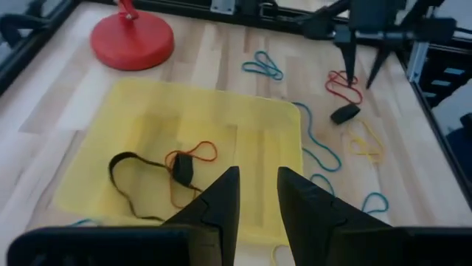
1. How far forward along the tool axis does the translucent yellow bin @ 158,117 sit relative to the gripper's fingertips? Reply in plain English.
The remaining forward travel before the fingers are even with the translucent yellow bin @ 158,117 is 26.2 centimeters.
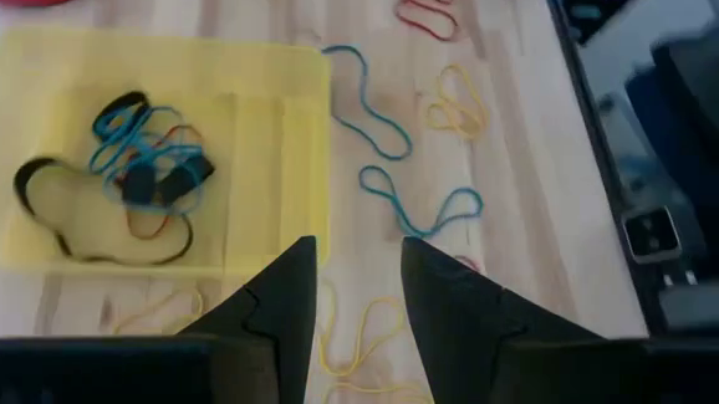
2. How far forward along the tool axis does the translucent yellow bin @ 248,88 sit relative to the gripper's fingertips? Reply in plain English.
The remaining forward travel before the fingers are even with the translucent yellow bin @ 248,88 is 28.5 centimeters.
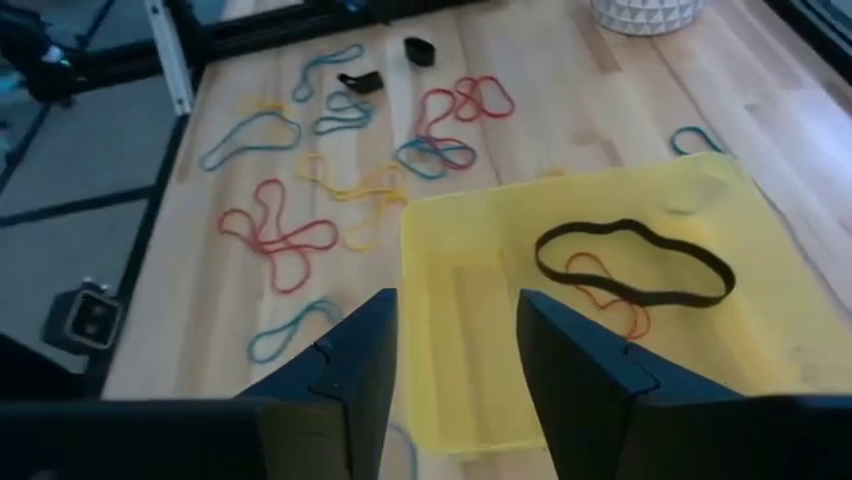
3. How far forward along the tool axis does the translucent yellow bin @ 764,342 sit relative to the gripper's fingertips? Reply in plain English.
The remaining forward travel before the fingers are even with the translucent yellow bin @ 764,342 is 15.9 centimeters.
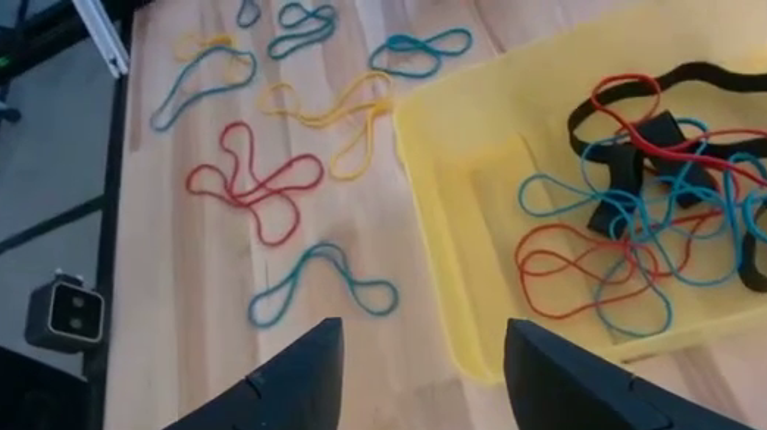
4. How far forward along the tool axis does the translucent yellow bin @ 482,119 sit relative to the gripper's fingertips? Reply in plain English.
The remaining forward travel before the fingers are even with the translucent yellow bin @ 482,119 is 23.7 centimeters.
